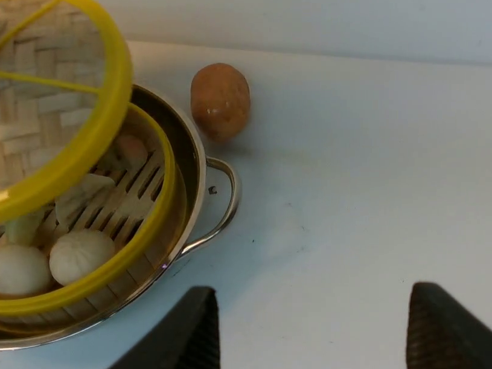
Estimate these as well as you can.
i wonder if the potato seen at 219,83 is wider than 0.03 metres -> Yes
